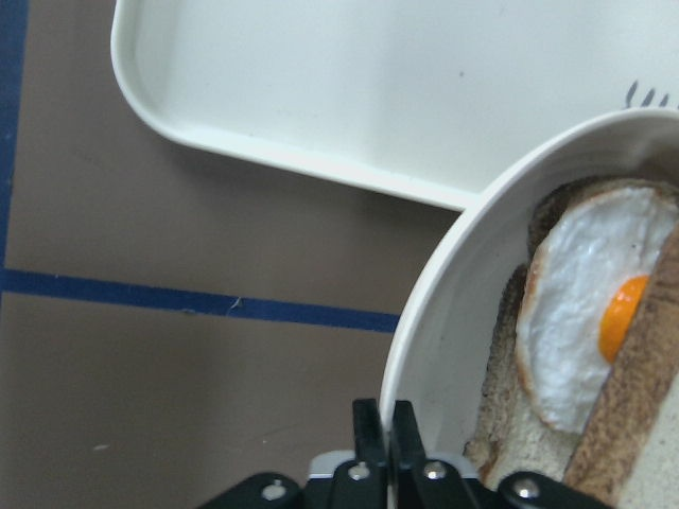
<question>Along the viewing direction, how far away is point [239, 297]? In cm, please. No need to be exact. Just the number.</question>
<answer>23</answer>
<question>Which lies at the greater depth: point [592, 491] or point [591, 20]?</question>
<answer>point [591, 20]</answer>
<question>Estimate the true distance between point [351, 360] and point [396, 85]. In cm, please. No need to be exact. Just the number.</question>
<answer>13</answer>
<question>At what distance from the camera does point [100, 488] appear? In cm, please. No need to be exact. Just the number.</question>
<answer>23</answer>
